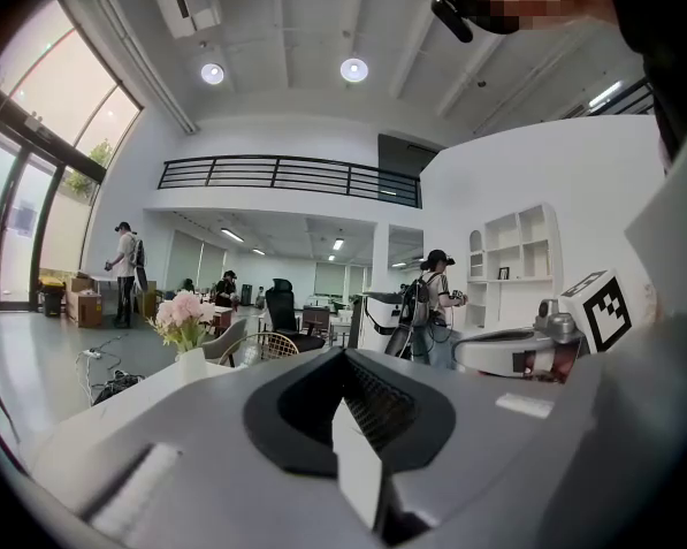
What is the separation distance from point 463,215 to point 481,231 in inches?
20.59

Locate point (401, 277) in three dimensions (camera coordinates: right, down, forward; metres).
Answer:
(2.267, 0.147, 6.685)

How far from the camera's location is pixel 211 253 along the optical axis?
17.541 ft

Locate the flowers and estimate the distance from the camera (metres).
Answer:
(183, 311), 0.300 metres

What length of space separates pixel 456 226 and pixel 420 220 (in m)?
1.01

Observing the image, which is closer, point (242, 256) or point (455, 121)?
point (455, 121)

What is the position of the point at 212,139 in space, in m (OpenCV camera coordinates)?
(-3.196, -3.252, 2.904)

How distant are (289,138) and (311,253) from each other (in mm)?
3696

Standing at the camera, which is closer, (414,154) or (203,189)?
(203,189)

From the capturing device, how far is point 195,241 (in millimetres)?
4481

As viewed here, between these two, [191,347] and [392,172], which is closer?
[191,347]

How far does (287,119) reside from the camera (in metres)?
3.12

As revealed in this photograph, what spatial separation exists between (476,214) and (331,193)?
2.38 meters

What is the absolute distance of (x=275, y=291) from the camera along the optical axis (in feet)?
6.35

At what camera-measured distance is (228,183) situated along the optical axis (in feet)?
9.66

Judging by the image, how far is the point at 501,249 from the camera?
5.375 feet

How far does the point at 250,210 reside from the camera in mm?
2805

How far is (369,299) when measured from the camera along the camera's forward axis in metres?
2.19
